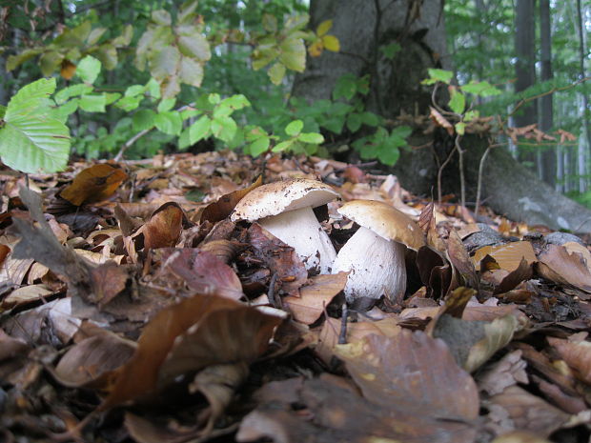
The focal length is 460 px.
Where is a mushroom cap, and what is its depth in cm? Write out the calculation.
Location: (282, 198)
Opposite edges: (234, 210), (331, 188)
Size in the image = √((331 - 234)² + (210 - 188)²) = 99 px
Real size ≈ 7.5 cm
Depth = focal length × real size / size in the image = 460 × 7.5 / 99 = 34.8 cm
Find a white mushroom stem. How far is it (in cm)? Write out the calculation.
Location: (303, 237)
Opposite edges: (274, 215), (332, 262)
Size in the image = √((332 - 274)² + (262 - 215)²) = 75 px
Real size ≈ 6.0 cm
Depth = focal length × real size / size in the image = 460 × 6.0 / 75 = 36.8 cm
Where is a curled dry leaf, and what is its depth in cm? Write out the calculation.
Location: (190, 344)
Opposite edges: (100, 407), (275, 317)
Size in the image = √((275 - 100)² + (407 - 317)²) = 197 px
Real size ≈ 8.9 cm
Depth = focal length × real size / size in the image = 460 × 8.9 / 197 = 20.8 cm
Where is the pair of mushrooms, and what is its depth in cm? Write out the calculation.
Location: (319, 251)
Opposite edges: (247, 195), (405, 268)
Size in the image = √((405 - 247)² + (268 - 195)²) = 174 px
Real size ≈ 13.4 cm
Depth = focal length × real size / size in the image = 460 × 13.4 / 174 = 35.4 cm
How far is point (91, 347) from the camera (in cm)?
23.3
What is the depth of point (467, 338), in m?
0.25
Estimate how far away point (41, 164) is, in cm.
29.9
